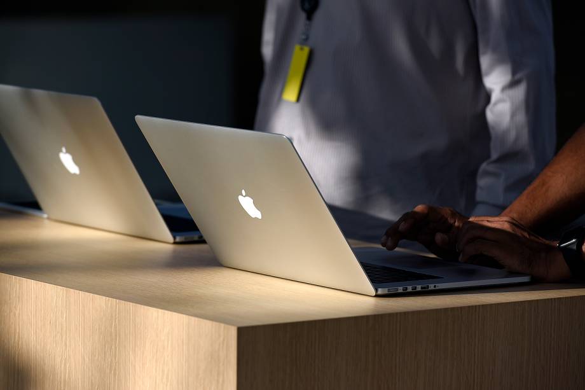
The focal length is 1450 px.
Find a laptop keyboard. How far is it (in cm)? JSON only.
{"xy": [393, 274], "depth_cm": 191.7}
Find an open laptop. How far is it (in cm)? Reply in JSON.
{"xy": [285, 214], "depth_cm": 182.9}
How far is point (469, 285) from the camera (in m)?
1.887
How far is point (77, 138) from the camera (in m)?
2.223
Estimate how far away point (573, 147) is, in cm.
213.1
